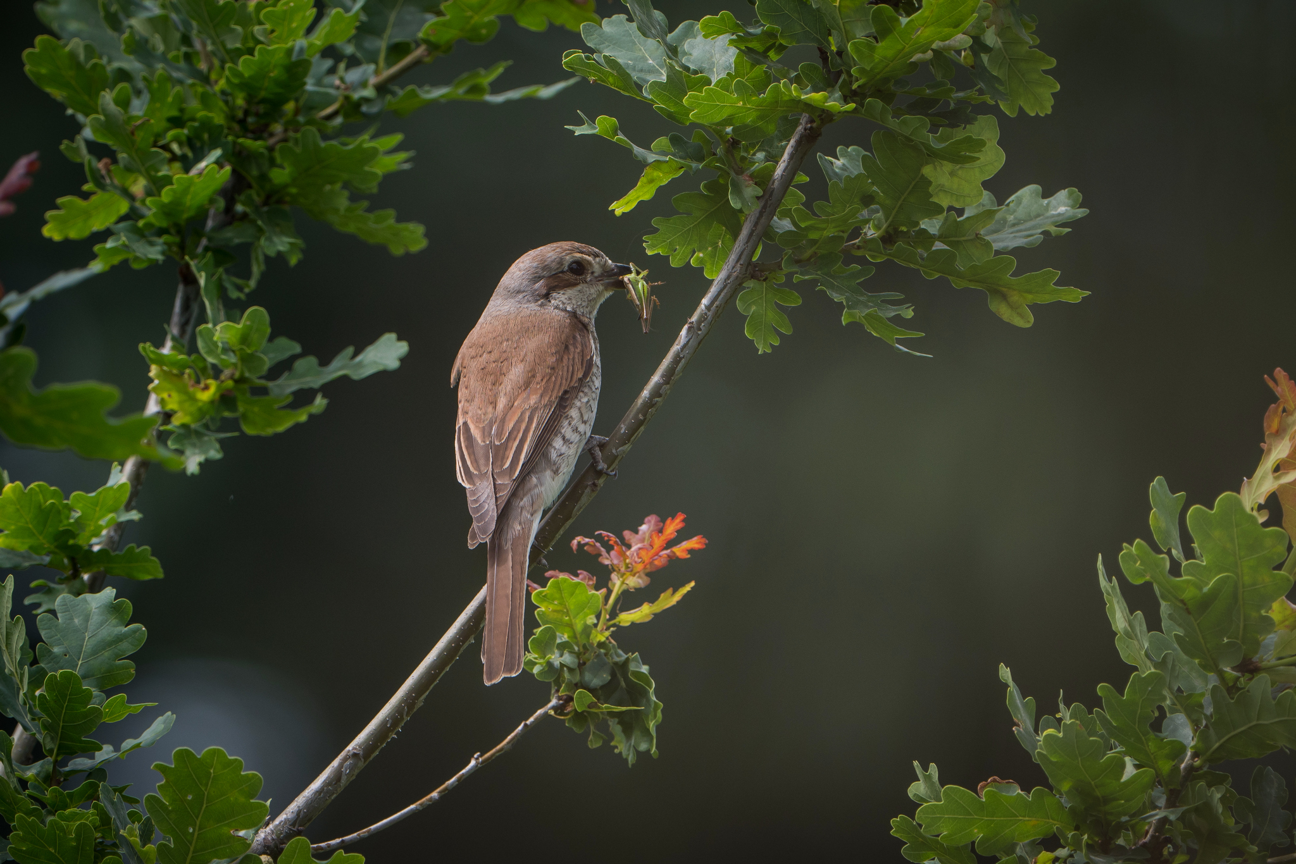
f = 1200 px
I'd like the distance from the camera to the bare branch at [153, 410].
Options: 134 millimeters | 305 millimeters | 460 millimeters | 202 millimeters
460 millimeters
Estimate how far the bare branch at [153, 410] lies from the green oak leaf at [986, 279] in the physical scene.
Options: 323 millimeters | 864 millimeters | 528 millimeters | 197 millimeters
323 millimeters
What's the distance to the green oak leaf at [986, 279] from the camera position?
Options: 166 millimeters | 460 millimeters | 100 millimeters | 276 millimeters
460 millimeters
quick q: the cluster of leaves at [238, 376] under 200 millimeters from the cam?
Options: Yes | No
No
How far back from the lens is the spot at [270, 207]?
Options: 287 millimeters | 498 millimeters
498 millimeters
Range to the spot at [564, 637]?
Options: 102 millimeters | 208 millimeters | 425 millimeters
425 millimeters
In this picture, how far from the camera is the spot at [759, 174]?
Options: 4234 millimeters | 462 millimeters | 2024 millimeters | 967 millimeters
462 millimeters
